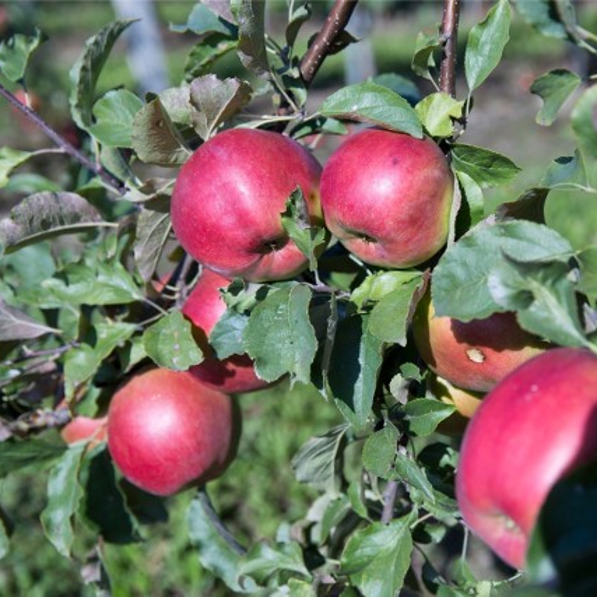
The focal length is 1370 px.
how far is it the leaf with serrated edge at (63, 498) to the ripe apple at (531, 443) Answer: around 33.3 centimetres
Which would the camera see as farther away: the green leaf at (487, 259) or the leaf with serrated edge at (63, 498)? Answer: the leaf with serrated edge
